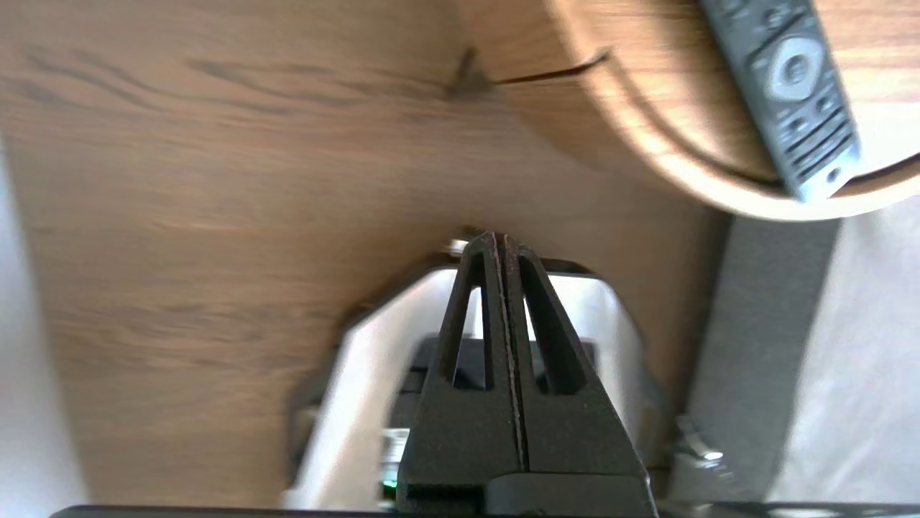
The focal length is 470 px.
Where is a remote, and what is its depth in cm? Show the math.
Pixel: (786, 87)
Edges: (748, 106), (834, 67)
Size in the image = √((834 − 748)² + (106 − 67)²) = 94 px
Physical size ≈ 4.5 cm
Distance from the camera = focal length × physical size / size in the image = 470 × 4.5 / 94 = 22.5 cm
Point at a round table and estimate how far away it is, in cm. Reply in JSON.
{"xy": [632, 121], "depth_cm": 25.4}
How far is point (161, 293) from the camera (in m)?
0.851
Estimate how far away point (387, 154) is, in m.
0.838
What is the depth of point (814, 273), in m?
0.652
